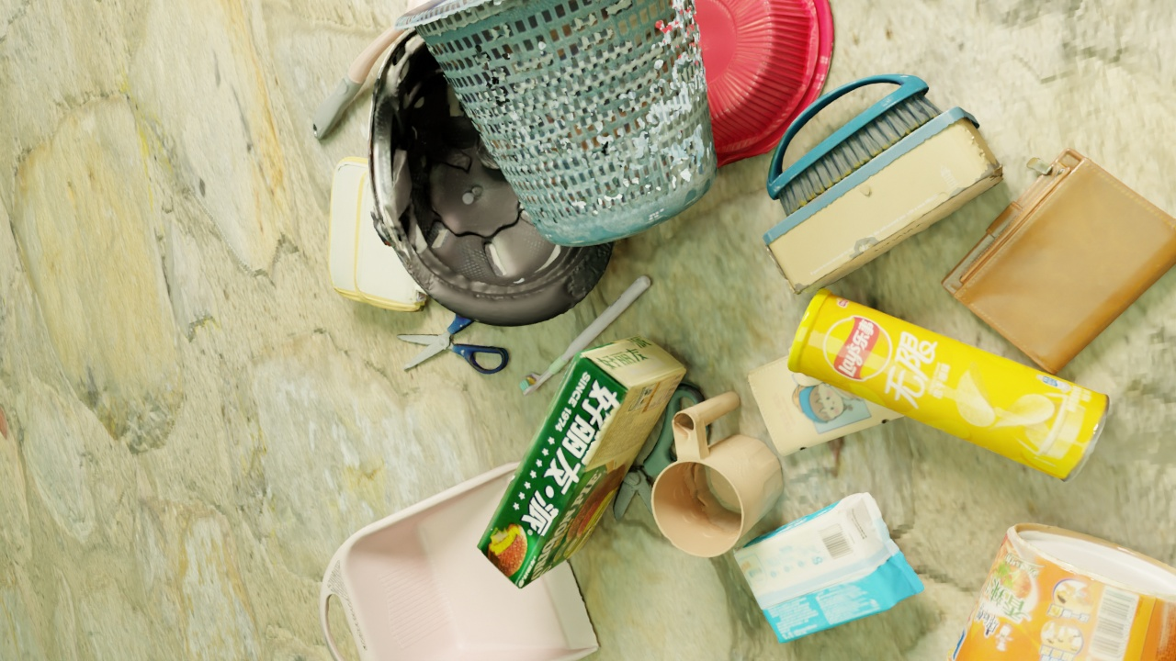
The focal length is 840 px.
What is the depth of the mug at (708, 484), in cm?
73.7
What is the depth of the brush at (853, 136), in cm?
66.5
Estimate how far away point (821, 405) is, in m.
0.707
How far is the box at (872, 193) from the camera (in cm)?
63.8
